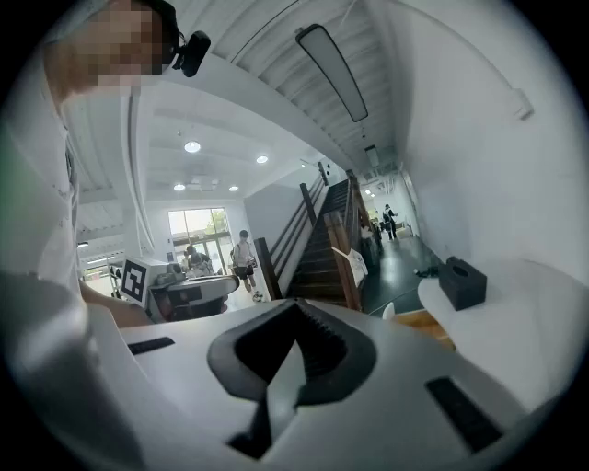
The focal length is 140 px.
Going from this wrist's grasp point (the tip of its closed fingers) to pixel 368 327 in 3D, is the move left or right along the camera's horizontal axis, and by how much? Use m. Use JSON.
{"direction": "right", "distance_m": 0.045}

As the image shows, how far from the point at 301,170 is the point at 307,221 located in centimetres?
186.0

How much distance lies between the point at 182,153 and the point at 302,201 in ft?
15.15

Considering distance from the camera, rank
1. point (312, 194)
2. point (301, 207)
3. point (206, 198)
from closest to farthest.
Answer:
1. point (301, 207)
2. point (312, 194)
3. point (206, 198)

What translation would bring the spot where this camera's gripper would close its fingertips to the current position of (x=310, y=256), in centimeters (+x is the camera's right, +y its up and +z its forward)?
(30.7, -47.8, 279.2)

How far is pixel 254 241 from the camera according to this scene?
228.1 cm

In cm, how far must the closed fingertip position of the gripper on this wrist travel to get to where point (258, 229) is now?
240.7

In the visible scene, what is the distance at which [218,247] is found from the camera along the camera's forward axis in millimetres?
6822

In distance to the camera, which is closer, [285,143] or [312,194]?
[312,194]

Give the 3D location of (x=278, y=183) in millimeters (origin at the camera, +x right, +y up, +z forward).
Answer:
(-440, 1164, 3260)

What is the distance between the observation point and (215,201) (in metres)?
7.11

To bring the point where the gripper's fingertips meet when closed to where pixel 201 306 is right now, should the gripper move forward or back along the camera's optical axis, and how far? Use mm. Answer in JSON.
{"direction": "forward", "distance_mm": 52}

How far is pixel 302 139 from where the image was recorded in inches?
64.34

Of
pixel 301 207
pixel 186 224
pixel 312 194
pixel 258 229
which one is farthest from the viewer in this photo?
pixel 186 224

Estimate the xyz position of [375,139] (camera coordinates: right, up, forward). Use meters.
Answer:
(1.598, 1.872, 2.297)

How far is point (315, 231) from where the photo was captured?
11.799ft

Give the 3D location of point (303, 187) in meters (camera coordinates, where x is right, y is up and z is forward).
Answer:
(0.200, 1.301, 3.978)

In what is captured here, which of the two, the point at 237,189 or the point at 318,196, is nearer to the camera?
the point at 318,196

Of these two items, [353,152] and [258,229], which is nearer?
[258,229]

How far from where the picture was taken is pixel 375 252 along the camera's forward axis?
8.415ft

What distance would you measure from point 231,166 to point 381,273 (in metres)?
6.57

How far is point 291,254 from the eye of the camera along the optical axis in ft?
9.47

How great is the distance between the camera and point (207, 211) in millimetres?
6810

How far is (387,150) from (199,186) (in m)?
7.43

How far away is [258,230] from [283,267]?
2.815ft

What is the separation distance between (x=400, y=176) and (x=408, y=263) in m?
2.59

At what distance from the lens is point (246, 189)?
7239 mm
